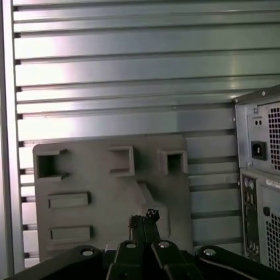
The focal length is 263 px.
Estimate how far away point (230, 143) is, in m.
0.384
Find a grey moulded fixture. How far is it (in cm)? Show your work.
Position in the image: (108, 181)
Edges: (36, 201), (189, 192)
Span in the image = √((189 - 36)² + (201 - 192)²) = 153 px
Physical span ≈ 21.8 cm
Distance from the camera = focal length × physical span / span in the image = 263 × 21.8 / 153 = 37.5 cm
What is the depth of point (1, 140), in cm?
37.5
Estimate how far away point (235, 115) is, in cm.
38.1
